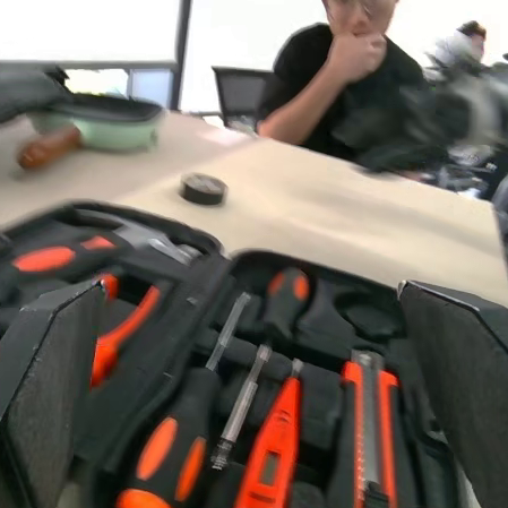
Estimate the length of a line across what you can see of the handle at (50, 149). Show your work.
Physical size ≈ 3.0 cm
Endpoints: (43, 135), (55, 160)
Size in the image = √((55 - 43)² + (160 - 135)²) = 28 px
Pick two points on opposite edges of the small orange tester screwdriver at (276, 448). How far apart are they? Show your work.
Physical size ≈ 1.9 cm
Endpoints: (255, 442), (297, 455)
Size in the image = √((297 - 255)² + (455 - 442)²) = 44 px
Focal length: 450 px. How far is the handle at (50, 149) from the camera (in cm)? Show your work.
Depth = focal length × physical size / size in the image = 450 × 3.0 / 28 = 48.2 cm
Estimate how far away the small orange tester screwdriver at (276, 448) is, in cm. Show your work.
Depth = focal length × physical size / size in the image = 450 × 1.9 / 44 = 19.4 cm
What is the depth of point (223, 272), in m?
0.31
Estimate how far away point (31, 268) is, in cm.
27.0
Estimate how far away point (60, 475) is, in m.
0.07
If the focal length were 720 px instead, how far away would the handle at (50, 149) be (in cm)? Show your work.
Depth = focal length × physical size / size in the image = 720 × 3.0 / 28 = 77.1 cm
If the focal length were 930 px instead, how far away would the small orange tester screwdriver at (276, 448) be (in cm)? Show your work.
Depth = focal length × physical size / size in the image = 930 × 1.9 / 44 = 40.2 cm
